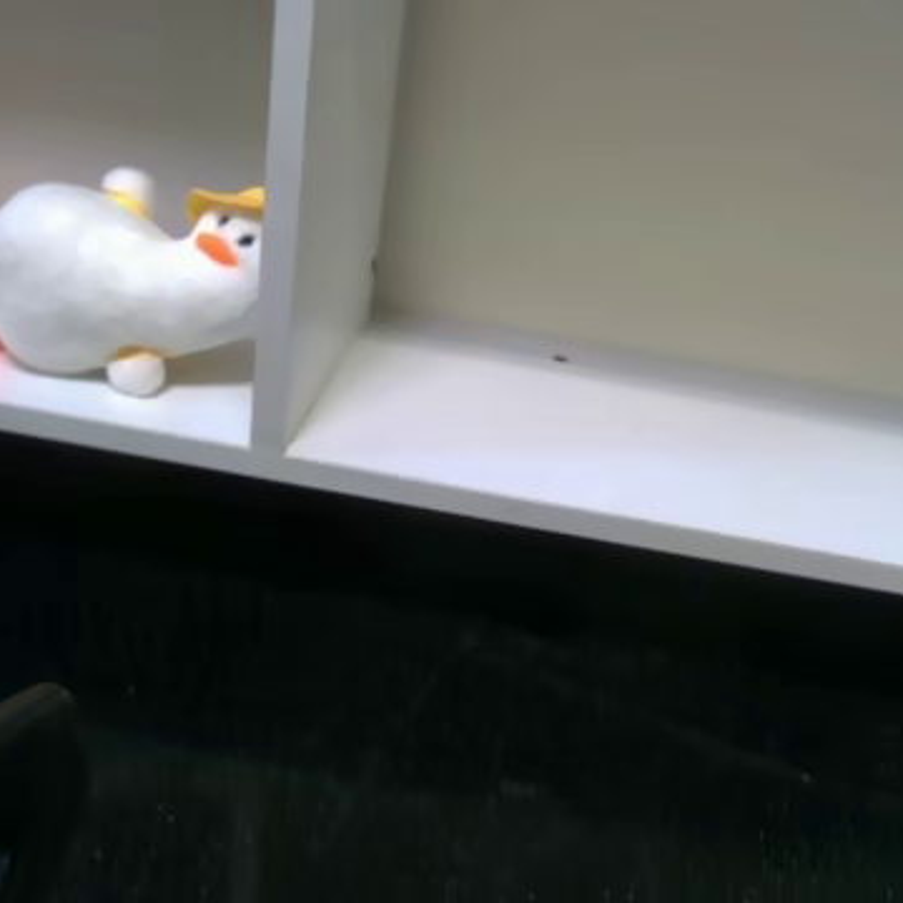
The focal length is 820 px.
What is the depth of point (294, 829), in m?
0.272
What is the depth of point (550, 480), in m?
0.330
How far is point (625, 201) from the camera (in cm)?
45.7
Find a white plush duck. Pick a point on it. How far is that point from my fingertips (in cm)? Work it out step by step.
Where the fingertips would meet: at (477, 711), depth ≈ 9.9 cm
White plush duck: at (96, 297), depth ≈ 31.3 cm
Ahead = object depth − fingertip depth = 31.3 − 9.9 = 21.4 cm
Right of the fingertips ≈ -14.5 cm
Down from the fingertips ≈ -9.3 cm
Straight-line distance = √(ahead² + right² + down²) = √(21.4² + (-14.5)² + (-9.3)²) = 27.5 cm
